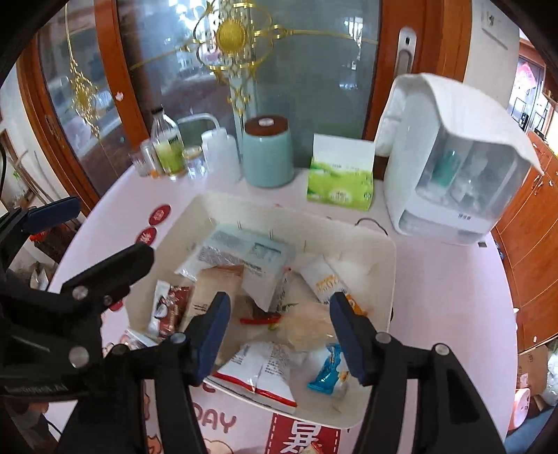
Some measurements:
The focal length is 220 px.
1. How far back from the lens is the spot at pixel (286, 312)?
Looks like 26.7 cm.
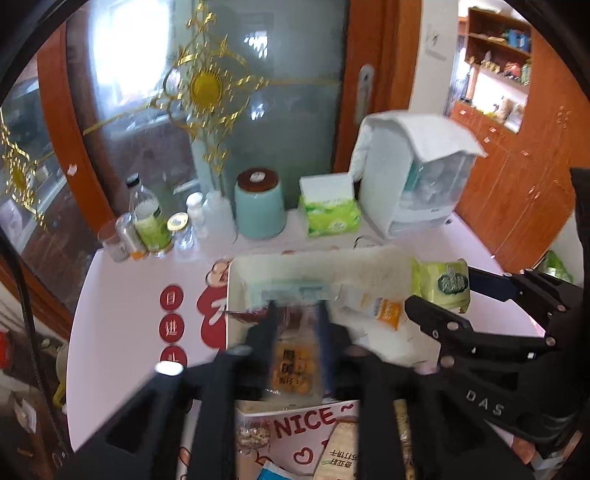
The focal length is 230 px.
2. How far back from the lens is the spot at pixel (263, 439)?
Looks like 22.6 cm.
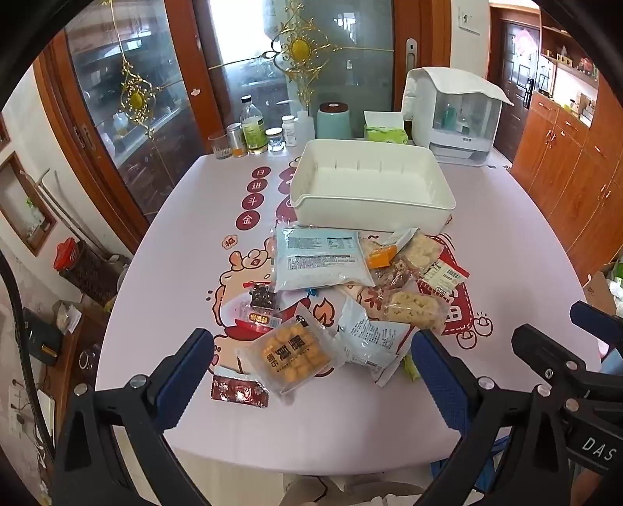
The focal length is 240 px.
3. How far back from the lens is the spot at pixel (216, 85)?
Looks like 58.2 cm.
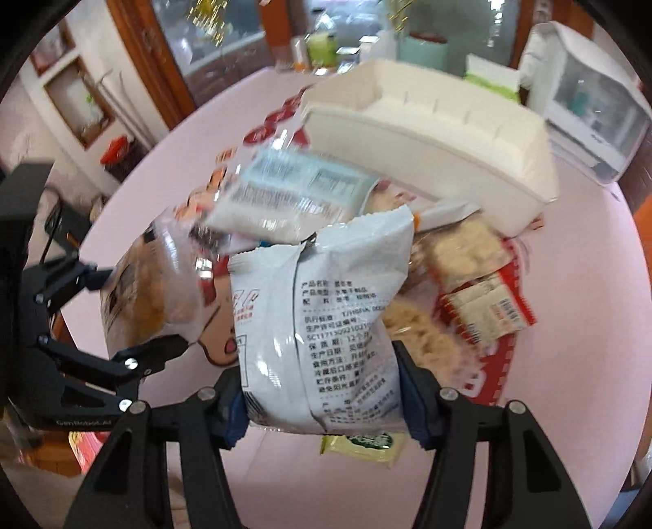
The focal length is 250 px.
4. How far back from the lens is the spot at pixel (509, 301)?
Looks like 18.5 cm.
